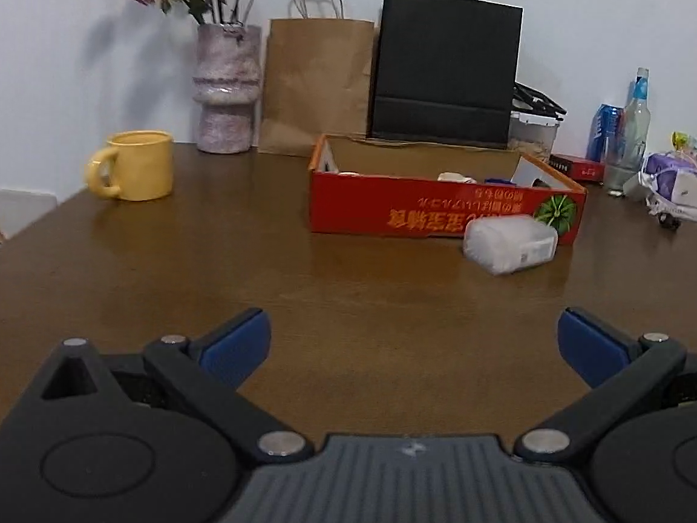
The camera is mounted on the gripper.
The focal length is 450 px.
Query: What would a ruler say the white translucent plastic container @ x=503, y=245 is, lengthwise (inches)? Tell me briefly.
Result: Roughly 4.0 inches.
Query: whats closer to the camera the black paper bag @ x=446, y=57 or the cardboard box @ x=379, y=187
Tell me briefly.
Result: The cardboard box, it seems.
Query: From this vantage point, how far off is the brown paper bag @ x=319, y=59 (inches)? Answer in a sentence.
Result: It's 31.4 inches away.
